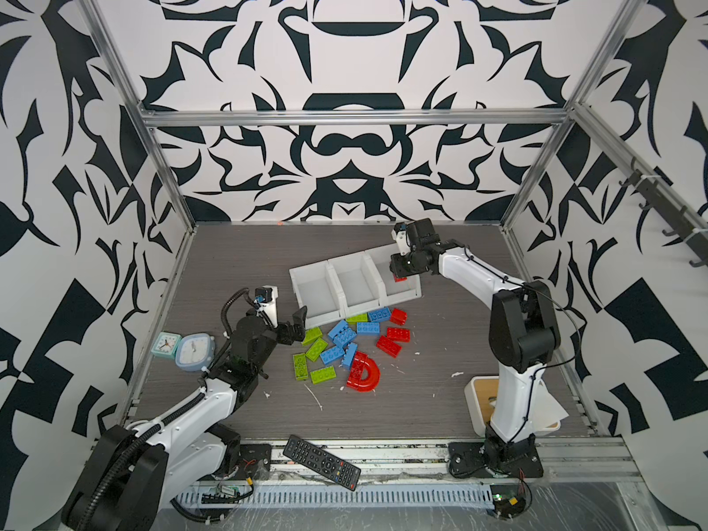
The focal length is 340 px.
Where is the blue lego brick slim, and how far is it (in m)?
(351, 348), 0.904 m
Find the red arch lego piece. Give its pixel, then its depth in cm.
(364, 375), 88.0 cm
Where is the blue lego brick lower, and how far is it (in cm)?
(329, 355), 89.8 cm
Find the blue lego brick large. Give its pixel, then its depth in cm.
(342, 334), 93.1 cm
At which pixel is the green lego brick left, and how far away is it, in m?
(300, 361), 0.891 m
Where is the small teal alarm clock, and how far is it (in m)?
(167, 344), 0.916 m
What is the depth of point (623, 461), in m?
0.774
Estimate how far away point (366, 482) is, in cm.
73.4
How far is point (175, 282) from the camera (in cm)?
112.2
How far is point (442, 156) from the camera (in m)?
1.074
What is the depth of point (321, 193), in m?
1.180
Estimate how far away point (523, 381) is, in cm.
57.2
